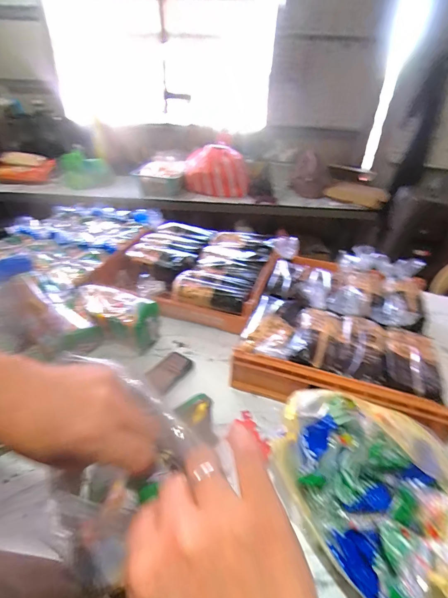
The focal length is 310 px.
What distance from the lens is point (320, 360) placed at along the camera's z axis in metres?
0.69

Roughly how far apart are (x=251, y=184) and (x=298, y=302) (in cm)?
187.1

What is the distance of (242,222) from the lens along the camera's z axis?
2436mm

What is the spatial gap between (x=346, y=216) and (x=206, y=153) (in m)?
1.09

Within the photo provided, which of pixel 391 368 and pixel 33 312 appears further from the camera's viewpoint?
pixel 33 312

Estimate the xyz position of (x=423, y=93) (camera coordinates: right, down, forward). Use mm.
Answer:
(1324, -1363, 2068)

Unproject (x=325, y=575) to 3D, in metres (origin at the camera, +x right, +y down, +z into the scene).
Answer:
(0.160, 0.437, 0.494)

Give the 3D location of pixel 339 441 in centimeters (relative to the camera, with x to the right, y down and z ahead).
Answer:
(21.1, 26.1, 57.1)

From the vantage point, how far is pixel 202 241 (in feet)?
4.07

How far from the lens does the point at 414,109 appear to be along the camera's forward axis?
2.16m

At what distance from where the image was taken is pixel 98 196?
2.21m

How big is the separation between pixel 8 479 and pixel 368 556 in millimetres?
640

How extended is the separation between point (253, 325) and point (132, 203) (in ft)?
5.47

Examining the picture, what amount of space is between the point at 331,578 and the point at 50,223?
1480mm

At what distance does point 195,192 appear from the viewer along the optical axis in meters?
2.30

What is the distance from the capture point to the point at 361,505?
49.9 cm

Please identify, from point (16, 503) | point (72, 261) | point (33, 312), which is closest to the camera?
point (16, 503)

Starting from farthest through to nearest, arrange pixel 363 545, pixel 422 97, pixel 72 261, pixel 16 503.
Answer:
pixel 422 97 > pixel 72 261 > pixel 16 503 > pixel 363 545

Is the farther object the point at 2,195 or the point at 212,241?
the point at 2,195

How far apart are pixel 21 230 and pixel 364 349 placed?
1.34m

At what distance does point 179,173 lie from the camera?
2263 mm

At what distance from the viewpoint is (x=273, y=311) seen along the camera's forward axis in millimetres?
841

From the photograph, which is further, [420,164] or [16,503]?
[420,164]
